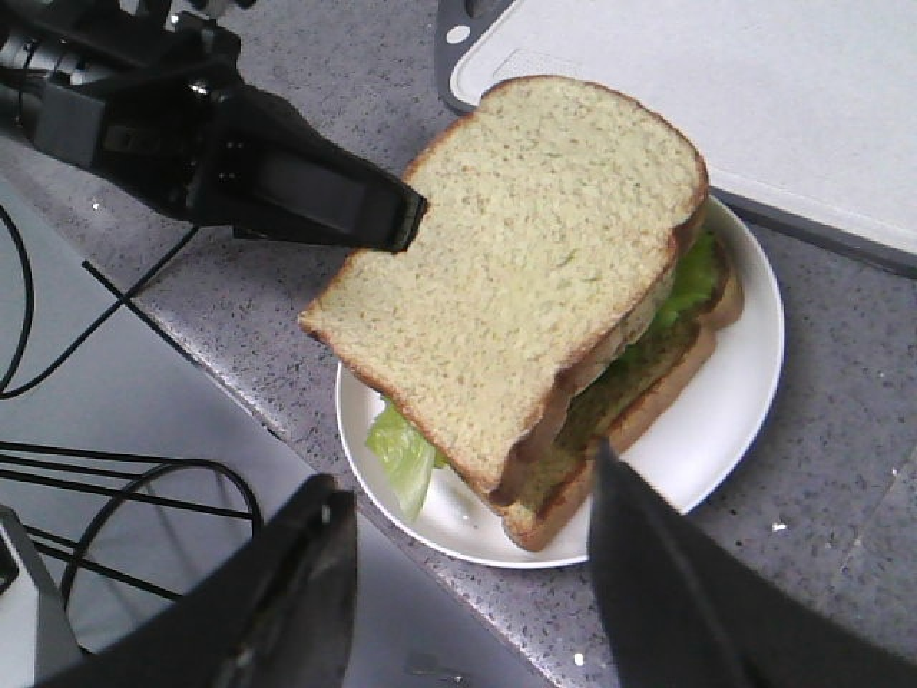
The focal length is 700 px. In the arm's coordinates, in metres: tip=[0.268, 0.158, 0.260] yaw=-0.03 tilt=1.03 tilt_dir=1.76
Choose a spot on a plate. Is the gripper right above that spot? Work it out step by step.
Plate: at (695, 443)
Spot straight below the gripper: (634, 679)
Error right in the picture ~ 0.036 m
Error up in the picture ~ 0.072 m
Picture right, in the arm's axes = (cos(yaw), sin(yaw)) = (cos(-0.03), sin(-0.03)) = (1.000, -0.030)
Picture up, in the arm's axes = (-sin(yaw), cos(yaw)) = (0.030, 1.000)
Move = error right * picture right + error up * picture up = 0.036 * (1.000, -0.030) + 0.072 * (0.030, 1.000) = (0.038, 0.071) m
Goal = tip + move = (0.268, 0.158) + (0.038, 0.071) = (0.306, 0.229) m
Length of the move = sqrt(0.038**2 + 0.071**2) = 0.081 m
Lined up (within 0.02 m)? 0.081 >= 0.02, so no
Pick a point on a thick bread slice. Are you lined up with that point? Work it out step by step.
Thick bread slice: at (565, 192)
Spot straight below the gripper: (634, 679)
Error right in the picture ~ 0.013 m (measured parallel to the ground, though from here the point appears left of the landing spot)
Error up in the picture ~ 0.147 m
Picture right, in the arm's axes = (cos(yaw), sin(yaw)) = (cos(-0.03), sin(-0.03)) = (1.000, -0.030)
Picture up, in the arm's axes = (-sin(yaw), cos(yaw)) = (0.030, 1.000)
Move = error right * picture right + error up * picture up = 0.013 * (1.000, -0.030) + 0.147 * (0.030, 1.000) = (0.017, 0.147) m
Goal = tip + move = (0.268, 0.158) + (0.017, 0.147) = (0.285, 0.305) m
Length of the move = sqrt(0.017**2 + 0.147**2) = 0.148 m
Lined up (within 0.02 m)? 0.148 >= 0.02, so no
